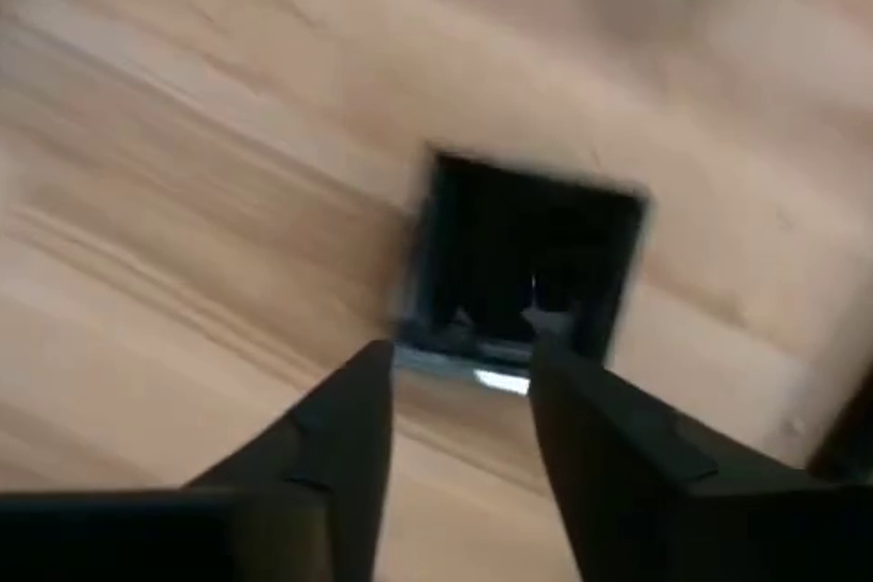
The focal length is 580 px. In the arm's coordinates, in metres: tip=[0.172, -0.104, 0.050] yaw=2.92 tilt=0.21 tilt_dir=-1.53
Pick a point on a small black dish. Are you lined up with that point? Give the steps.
Small black dish: pixel (524, 235)
Where the gripper would land: (461, 290)
Error right in the picture ≈ 0.018 m
Error up in the picture ≈ 0.016 m
Picture right, in the arm's axes = (cos(yaw), sin(yaw)) = (cos(2.92), sin(2.92)) = (-0.976, 0.220)
Picture up, in the arm's axes = (-sin(yaw), cos(yaw)) = (-0.220, -0.976)
Move = error right × picture right + error up × picture up = 0.018 × (-0.976, 0.220) + 0.016 × (-0.220, -0.976) = (-0.021, -0.012) m
Target = tip + move = (0.172, -0.104) + (-0.021, -0.012) = (0.151, -0.116) m
Length of the move = √((-0.021)² + (-0.012)²) = 0.024 m
Lined up (within 0.02 m)? 0.024 ≥ 0.02, so no
